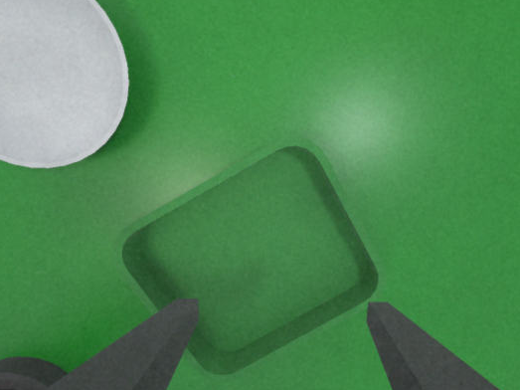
- What forward distance along the approach axis separates the fingertips from the bowl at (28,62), in mm? Answer in JSON.
- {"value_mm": 116}
- Sideways adjustment for the bowl, in mm? Answer in JSON. Use signs: + is right.
- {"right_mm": -172}
- How far off is the surface at (58,92) from whoever took this picture, in mm? Answer in JSON.
- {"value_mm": 188}
- how much do we shift the wrist sideways to center the fingers on the surface at (58,92)
(in mm) Answer in JSON. Positive means right.
- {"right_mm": -156}
- Do I correct left or right to get aligned with the surface at (219,299)? Answer in JSON.
- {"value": "left"}
- Estimate how much forward motion is left before the fingertips draw level with the surface at (219,299). (in mm) Answer in JSON.
- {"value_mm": 118}
